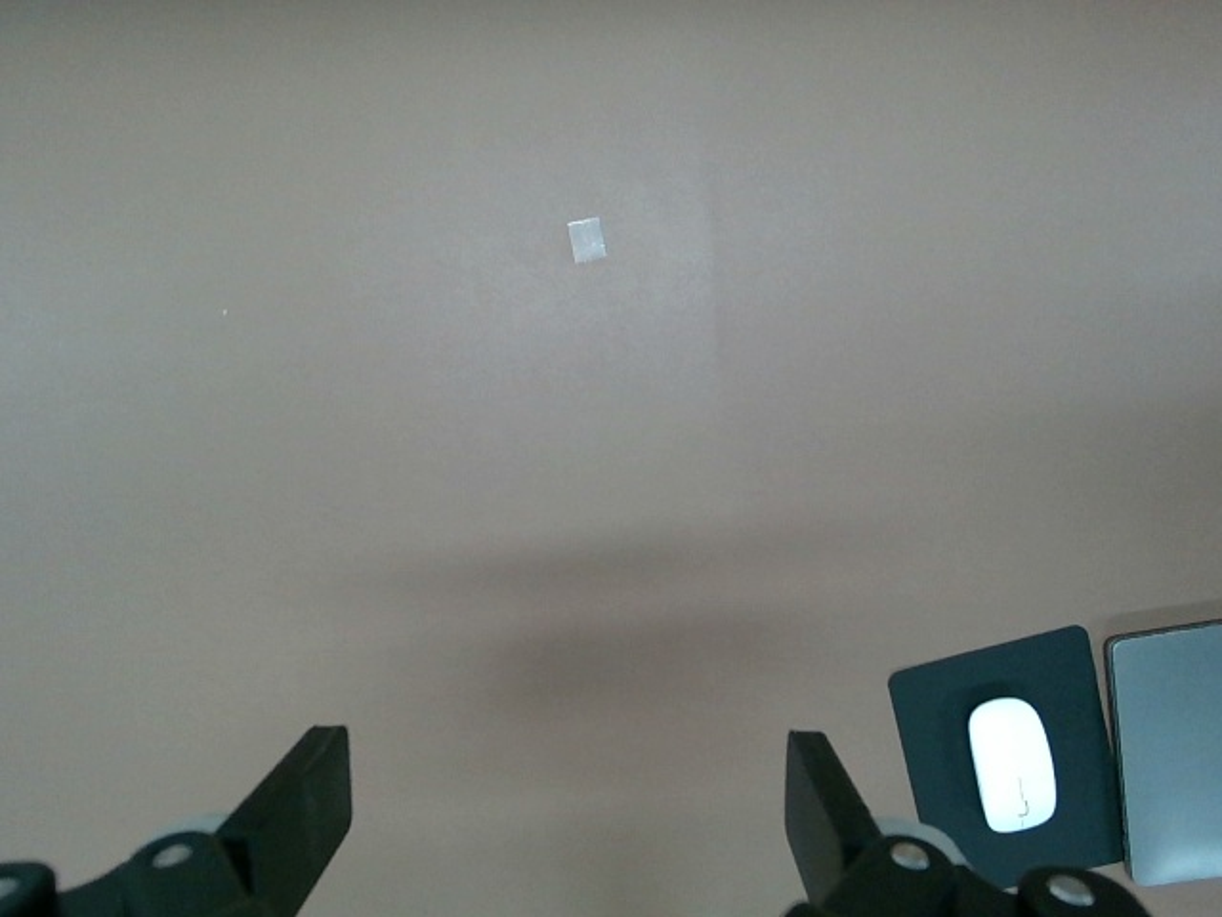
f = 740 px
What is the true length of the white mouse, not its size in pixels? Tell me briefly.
Best guess, 11.0 cm.
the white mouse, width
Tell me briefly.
About 6.0 cm across.
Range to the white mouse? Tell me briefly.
Close to 57.3 cm.
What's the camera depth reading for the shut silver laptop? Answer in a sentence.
The camera is 58.4 cm from the shut silver laptop.
